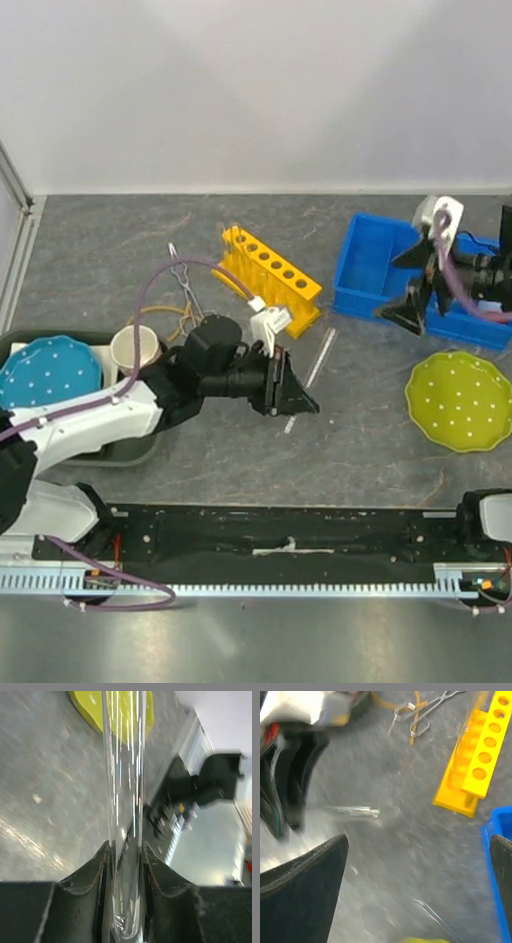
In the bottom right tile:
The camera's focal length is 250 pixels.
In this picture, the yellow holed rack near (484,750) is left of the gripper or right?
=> right
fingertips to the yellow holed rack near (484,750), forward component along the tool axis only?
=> 252 mm
